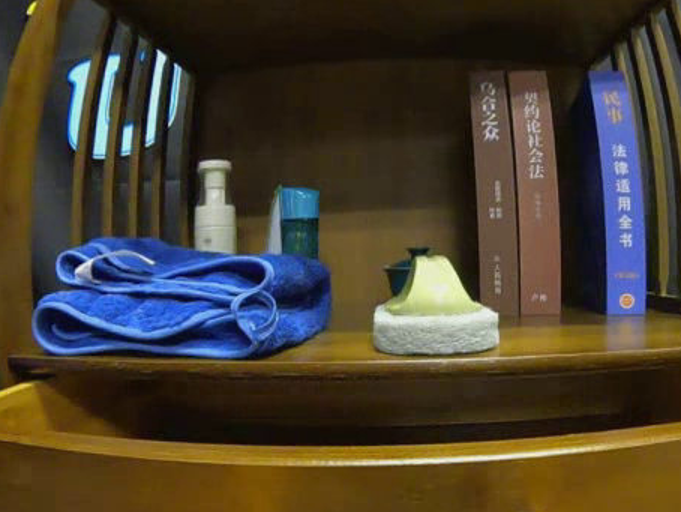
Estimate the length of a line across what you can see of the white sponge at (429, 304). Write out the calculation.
Physical size ≈ 6.1 cm
Edge pixels: (380, 304), (483, 304)
Size in the image = 483 - 380 = 103 px
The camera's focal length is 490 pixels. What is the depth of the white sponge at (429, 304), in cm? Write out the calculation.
Depth = focal length · physical size / size in the image = 490 · 6.1 / 103 = 29.0 cm
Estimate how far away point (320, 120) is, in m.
0.554
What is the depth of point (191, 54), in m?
0.467
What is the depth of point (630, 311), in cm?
41.1
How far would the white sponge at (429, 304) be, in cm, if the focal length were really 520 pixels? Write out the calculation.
Depth = focal length · physical size / size in the image = 520 · 6.1 / 103 = 30.8 cm
